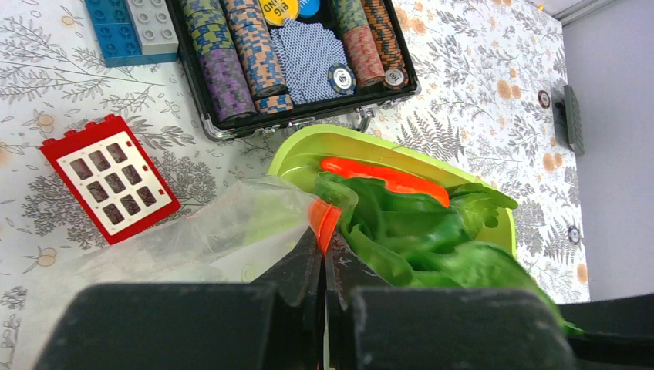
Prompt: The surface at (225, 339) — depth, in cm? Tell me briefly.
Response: From where the picture was taken, the surface at (225, 339) is about 3.1 cm away.

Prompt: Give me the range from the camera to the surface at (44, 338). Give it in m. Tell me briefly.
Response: The surface at (44, 338) is at a depth of 0.267 m.

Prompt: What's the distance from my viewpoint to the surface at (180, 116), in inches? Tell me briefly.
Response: The surface at (180, 116) appears at a camera distance of 13.4 in.

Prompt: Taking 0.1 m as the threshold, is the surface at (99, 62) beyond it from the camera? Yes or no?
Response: yes

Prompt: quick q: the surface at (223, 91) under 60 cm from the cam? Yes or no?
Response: yes

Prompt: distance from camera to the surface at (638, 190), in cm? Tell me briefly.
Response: From where the picture was taken, the surface at (638, 190) is about 66.0 cm away.

